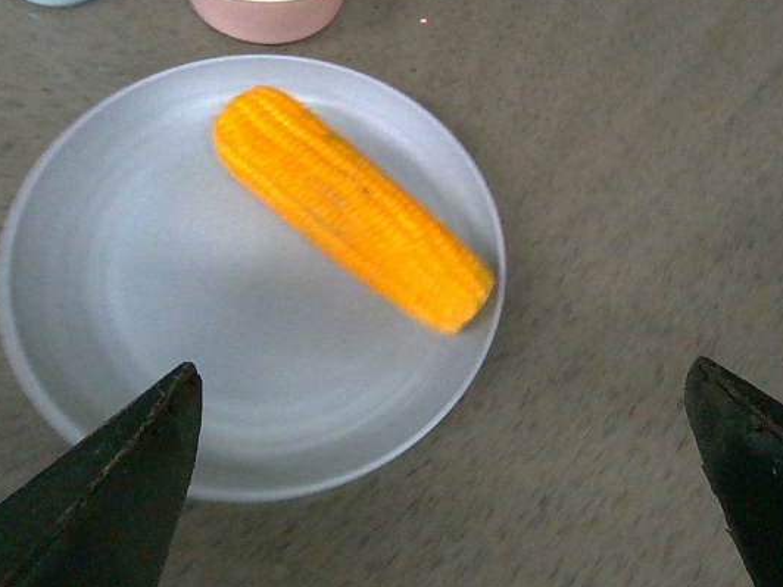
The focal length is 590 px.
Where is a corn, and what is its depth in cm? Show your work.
Pixel: (273, 143)
Endpoints: (228, 106), (473, 313)
Apparent span = √((473 - 228)² + (313 - 106)²) = 321 px
Real span ≈ 15.0 cm
Depth = focal length · real span / apparent span = 590 · 15.0 / 321 = 27.6 cm
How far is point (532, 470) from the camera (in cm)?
26.7
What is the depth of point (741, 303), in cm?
33.4
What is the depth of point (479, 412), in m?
0.276
